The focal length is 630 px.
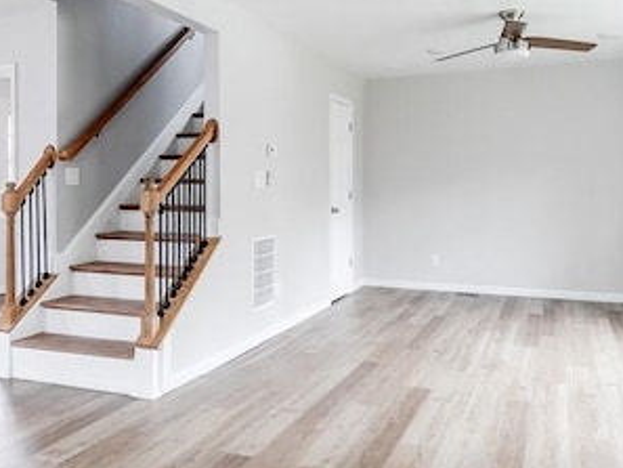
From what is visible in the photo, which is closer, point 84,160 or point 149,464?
point 149,464

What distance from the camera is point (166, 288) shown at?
4.12m

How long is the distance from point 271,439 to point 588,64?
534cm

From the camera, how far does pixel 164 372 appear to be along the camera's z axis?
12.6 feet

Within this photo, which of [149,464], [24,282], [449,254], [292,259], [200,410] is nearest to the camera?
[149,464]

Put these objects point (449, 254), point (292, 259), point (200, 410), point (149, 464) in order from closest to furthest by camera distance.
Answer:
point (149, 464) < point (200, 410) < point (292, 259) < point (449, 254)

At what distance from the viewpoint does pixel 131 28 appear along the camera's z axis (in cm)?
508

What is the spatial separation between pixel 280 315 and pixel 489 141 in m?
3.26

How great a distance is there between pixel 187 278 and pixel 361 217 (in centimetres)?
376

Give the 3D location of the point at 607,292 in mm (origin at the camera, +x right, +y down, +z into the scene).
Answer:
(3061, 589, 6733)

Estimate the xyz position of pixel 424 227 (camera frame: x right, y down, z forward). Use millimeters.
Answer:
(1299, -90, 7361)

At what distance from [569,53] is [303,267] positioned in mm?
3297

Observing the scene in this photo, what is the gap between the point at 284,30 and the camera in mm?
5029

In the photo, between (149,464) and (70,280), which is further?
(70,280)

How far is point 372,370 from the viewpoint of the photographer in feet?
14.3

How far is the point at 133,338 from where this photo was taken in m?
4.07

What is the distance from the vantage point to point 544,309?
6.35 metres

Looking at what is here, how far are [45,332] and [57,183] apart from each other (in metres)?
1.02

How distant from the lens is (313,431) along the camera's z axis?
10.8ft

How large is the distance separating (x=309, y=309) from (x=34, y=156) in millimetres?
2728

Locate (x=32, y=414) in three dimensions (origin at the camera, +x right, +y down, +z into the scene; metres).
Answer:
(-1.51, 0.97, 3.49)

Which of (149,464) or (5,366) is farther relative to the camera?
(5,366)

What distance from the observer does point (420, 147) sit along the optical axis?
287 inches
